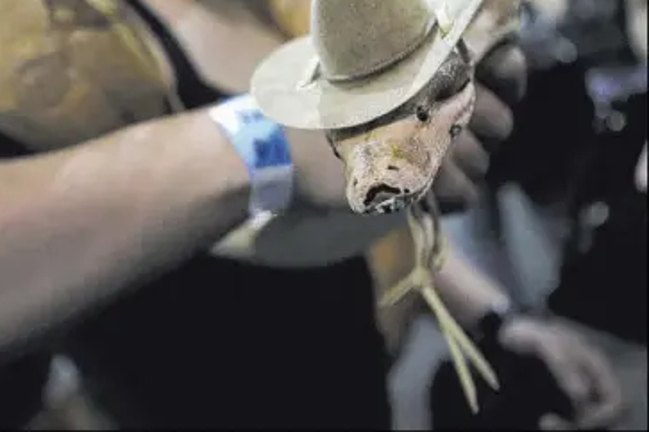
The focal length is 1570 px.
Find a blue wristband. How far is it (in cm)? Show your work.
Position in the image: (258, 152)
Edges: (235, 99), (283, 209)
Apparent size = √((283 - 235)² + (209 - 99)²) = 120 px
Physical size ≈ 6.2 cm
Distance = focal length · physical size / apparent size = 1570 · 6.2 / 120 = 81.1 cm
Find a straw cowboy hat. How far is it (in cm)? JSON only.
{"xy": [369, 41], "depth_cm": 70.0}
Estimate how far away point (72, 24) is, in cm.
90.7
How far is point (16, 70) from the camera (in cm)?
87.6
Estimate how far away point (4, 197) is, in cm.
82.4
